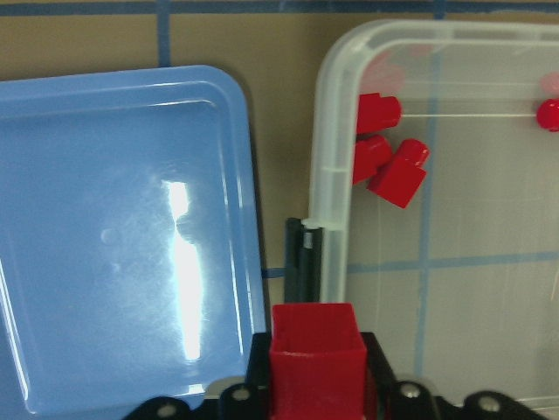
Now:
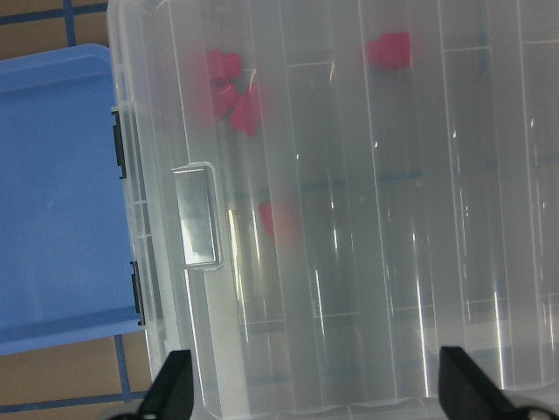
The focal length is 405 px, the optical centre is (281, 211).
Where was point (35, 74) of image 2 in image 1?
[113, 97]
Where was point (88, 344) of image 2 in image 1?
out of view
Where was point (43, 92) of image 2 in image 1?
[118, 118]
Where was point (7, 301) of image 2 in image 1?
[53, 384]
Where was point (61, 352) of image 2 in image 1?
out of view
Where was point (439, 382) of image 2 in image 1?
on the gripper
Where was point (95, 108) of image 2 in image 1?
[190, 148]
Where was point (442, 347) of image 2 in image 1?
on the gripper
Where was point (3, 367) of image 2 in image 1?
out of view
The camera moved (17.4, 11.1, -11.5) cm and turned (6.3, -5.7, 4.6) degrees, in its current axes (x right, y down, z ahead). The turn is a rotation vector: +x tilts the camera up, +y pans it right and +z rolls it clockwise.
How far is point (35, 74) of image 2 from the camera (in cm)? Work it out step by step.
Match in image 1: (113, 97)
Lens distortion: small
With the camera's turn undone = (113, 97) rotated by (-6.3, 5.7, -4.6) degrees = (155, 158)
Shift in x = 155 − 35 = 120 px
Pixels from centre = 155 − 281 = -126 px
Depth = (focal length × move right − pixels from centre × move ahead) ÷ shift = (405 × 17.4 − (-126) × (-11.5)) ÷ 120 = (7047 − 1449) ÷ 120 = 5598 ÷ 120 = 46.6 cm
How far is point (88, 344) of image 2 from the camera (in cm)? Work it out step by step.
Match in image 1: out of view, so can't triangulate
Depth ≈ 50.2 cm
